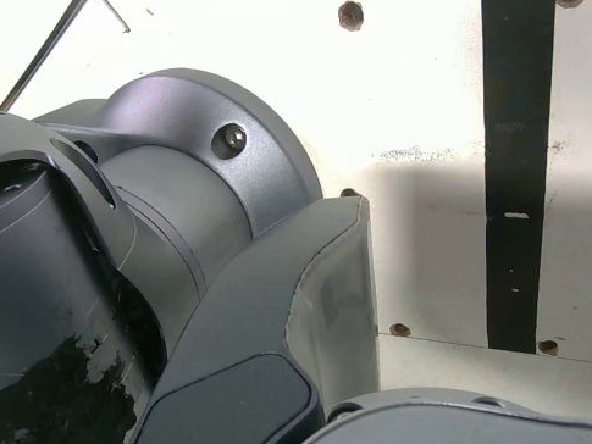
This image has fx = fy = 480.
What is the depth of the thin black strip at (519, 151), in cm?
15.5
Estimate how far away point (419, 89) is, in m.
0.156
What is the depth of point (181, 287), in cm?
14.9
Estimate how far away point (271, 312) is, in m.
0.081
